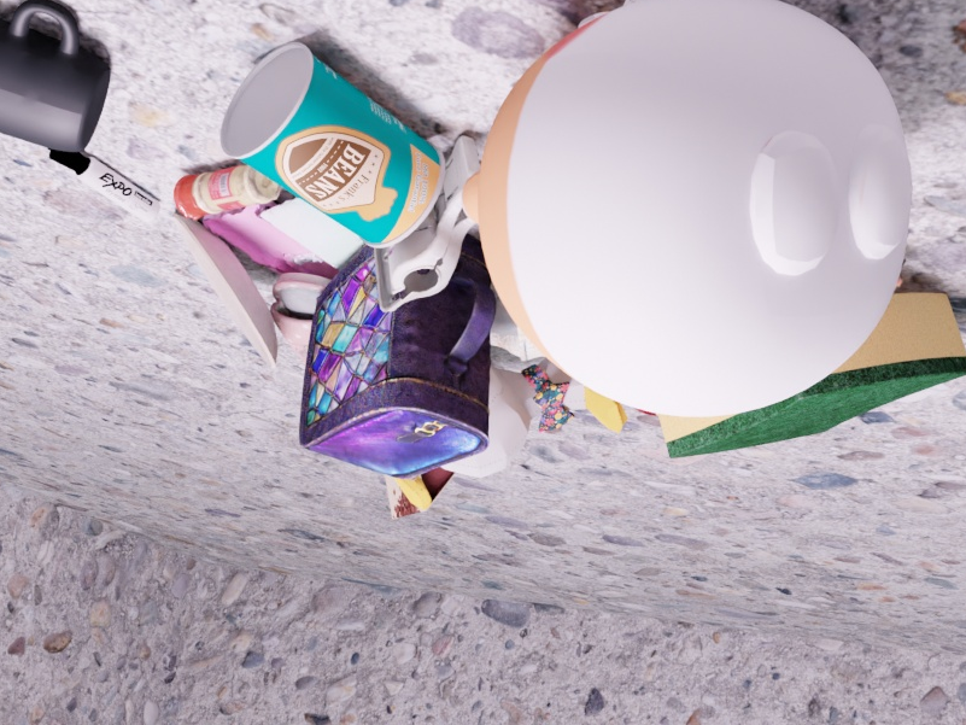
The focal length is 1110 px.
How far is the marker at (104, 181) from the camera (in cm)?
107.9
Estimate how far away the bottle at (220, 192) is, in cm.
102.9
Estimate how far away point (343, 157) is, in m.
0.816
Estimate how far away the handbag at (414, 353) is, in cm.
104.7
